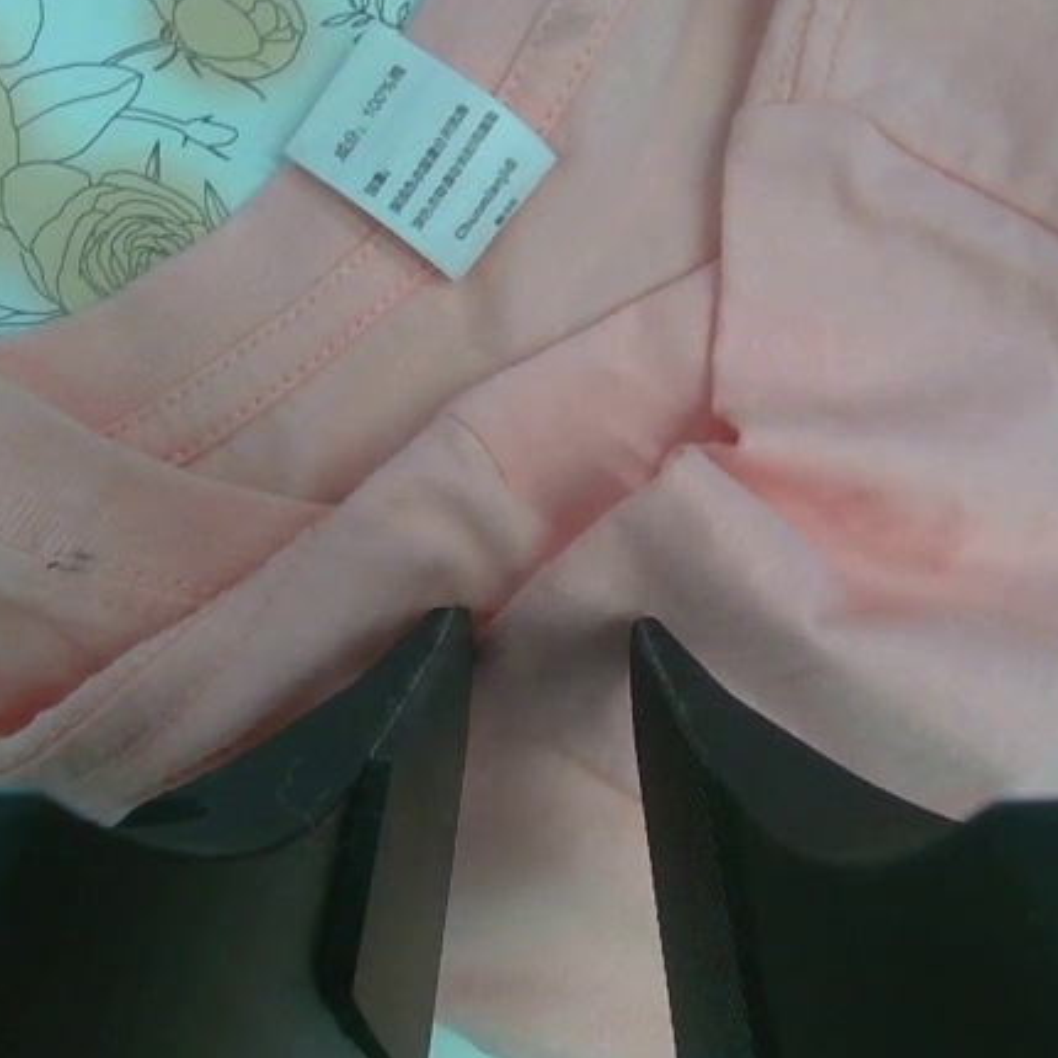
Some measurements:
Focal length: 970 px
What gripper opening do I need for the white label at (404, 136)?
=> 0.033 meters
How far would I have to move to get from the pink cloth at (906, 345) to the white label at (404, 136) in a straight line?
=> 0.089 meters
